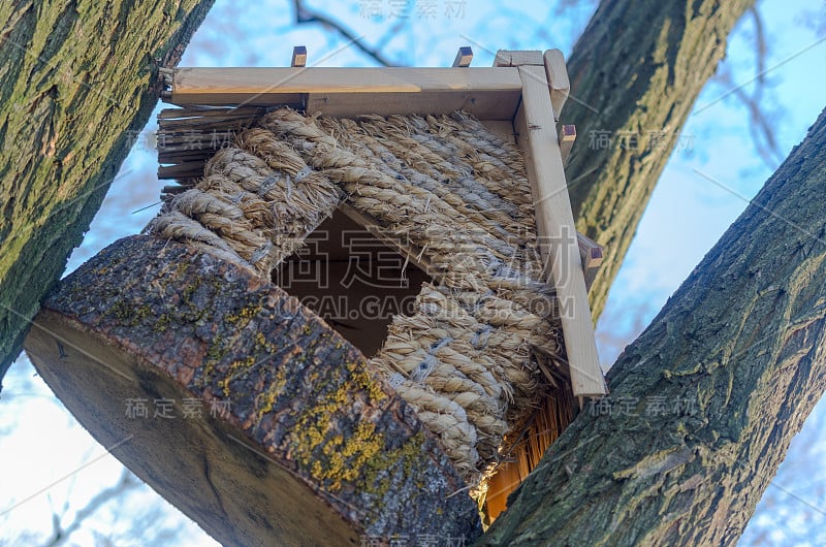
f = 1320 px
Prompt: distance from the wooden plank at pixel <354, 89> to the wooden support post at pixel <558, 230>, in mm? No need to be exact.
Response: 190

Prompt: Taking depth into account, what's the distance between point <531, 259> and the bark-covered plank at pixel <271, 390>, in mm? No need to be exact.
Response: 256

Prompt: what is distance of the wooden support post at pixel <558, 230> to the camera
I need it in mm. No need to be exact.
Response: 997

Prompt: I'd like the distance from the camera to point <682, 360>. I need it in mm. No need to be exact.
Response: 948

Prompt: Of the two, the bark-covered plank at pixel <271, 390> and the wooden plank at pixel <354, 89>, which is closest to the camera?
Response: bark-covered plank

